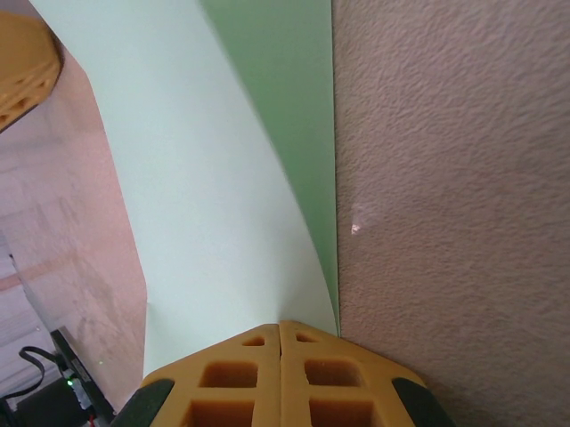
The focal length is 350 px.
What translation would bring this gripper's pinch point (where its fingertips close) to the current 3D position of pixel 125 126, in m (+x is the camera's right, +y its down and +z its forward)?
(-0.052, -0.061, 0.019)

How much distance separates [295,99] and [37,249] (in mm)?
389

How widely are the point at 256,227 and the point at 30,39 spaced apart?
0.111 metres

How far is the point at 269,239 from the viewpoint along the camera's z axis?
81 mm

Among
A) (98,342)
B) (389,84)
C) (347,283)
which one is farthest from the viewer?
(98,342)

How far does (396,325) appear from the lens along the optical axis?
66 mm

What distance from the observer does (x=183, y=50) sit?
0.078 meters

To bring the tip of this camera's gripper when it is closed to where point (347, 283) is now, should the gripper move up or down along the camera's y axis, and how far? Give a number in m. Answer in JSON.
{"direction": "up", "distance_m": 0.019}

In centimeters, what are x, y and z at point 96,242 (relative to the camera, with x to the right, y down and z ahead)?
(-10.1, 1.7, 18.8)

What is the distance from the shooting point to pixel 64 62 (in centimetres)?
13.1

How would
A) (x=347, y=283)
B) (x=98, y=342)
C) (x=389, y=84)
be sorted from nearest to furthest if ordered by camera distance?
(x=389, y=84)
(x=347, y=283)
(x=98, y=342)

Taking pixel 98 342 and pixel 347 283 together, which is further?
pixel 98 342

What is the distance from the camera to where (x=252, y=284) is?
0.093 m

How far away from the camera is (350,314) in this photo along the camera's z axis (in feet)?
0.241

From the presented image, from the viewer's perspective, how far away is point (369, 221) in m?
0.062

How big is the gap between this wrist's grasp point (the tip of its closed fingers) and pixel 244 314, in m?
0.015

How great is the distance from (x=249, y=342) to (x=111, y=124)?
0.290ft

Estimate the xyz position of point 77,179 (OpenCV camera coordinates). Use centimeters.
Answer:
(-10.1, -1.6, 17.1)

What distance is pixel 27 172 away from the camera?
24.9 centimetres

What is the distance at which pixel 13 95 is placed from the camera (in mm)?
129

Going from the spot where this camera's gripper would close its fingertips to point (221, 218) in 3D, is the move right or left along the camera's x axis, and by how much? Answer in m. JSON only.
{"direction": "left", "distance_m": 0.017}

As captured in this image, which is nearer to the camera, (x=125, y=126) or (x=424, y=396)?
(x=424, y=396)

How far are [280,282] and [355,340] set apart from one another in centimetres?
2.1

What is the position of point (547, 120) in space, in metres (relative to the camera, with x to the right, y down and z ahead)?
(0.030, -0.010, 0.040)

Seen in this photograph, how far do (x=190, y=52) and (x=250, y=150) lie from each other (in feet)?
0.086

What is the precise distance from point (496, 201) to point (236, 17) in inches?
2.12
